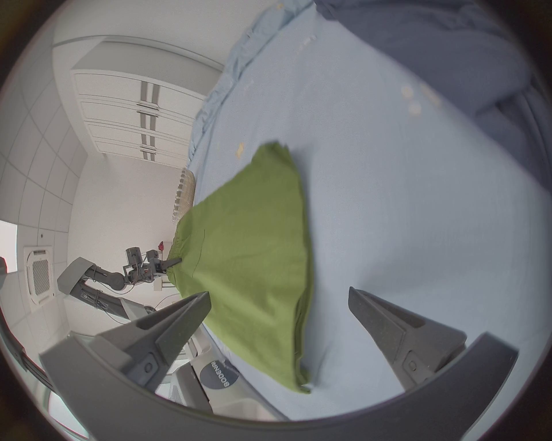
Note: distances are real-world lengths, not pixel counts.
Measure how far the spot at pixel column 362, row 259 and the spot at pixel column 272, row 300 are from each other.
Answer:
Around 0.091 m, point to point.
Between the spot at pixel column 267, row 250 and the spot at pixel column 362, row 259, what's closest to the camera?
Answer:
Looks like the spot at pixel column 362, row 259.
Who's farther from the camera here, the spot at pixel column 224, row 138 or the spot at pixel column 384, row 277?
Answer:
Probably the spot at pixel column 224, row 138.
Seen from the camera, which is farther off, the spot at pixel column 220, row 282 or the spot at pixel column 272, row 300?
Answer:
The spot at pixel column 220, row 282 is deeper.
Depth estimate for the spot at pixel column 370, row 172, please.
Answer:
Its depth is about 0.093 m.
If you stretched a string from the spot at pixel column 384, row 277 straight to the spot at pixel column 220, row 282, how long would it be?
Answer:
My estimate is 0.219 m.
